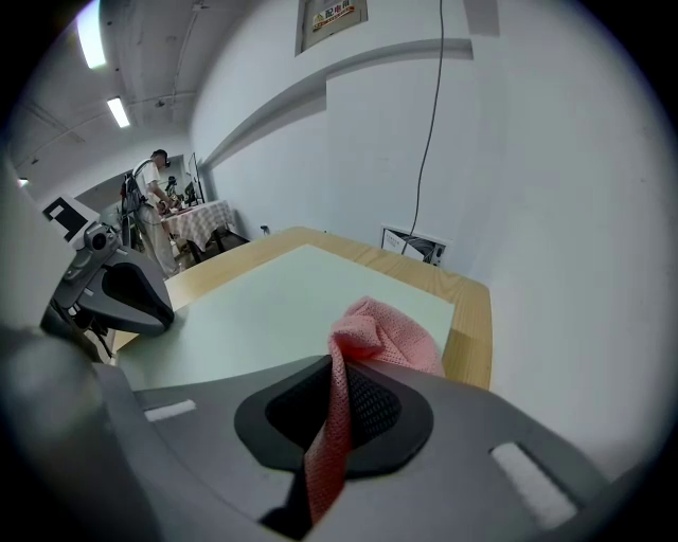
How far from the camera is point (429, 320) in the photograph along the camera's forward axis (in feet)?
0.46

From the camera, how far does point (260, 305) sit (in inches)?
6.31

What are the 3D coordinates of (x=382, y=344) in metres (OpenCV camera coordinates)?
(0.033, 0.053, 0.110)

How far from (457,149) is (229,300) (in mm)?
731

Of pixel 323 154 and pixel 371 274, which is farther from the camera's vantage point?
pixel 323 154

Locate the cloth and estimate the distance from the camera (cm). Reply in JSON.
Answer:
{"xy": [387, 332], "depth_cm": 12.0}

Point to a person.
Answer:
(159,186)

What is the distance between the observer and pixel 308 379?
0.07 m

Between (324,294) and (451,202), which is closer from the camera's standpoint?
(324,294)

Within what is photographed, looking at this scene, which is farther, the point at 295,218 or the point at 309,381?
the point at 295,218

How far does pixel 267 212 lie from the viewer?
1.50 metres

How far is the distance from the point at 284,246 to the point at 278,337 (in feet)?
1.12

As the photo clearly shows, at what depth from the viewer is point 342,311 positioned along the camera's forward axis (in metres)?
0.15

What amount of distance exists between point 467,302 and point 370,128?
2.453ft

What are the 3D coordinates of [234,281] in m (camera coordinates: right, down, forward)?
(-0.143, 0.011, 0.197)

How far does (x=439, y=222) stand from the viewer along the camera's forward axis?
22.05 inches

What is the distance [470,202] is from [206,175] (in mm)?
4177

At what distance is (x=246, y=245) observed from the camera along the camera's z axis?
44.8 centimetres

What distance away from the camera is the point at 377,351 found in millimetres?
106
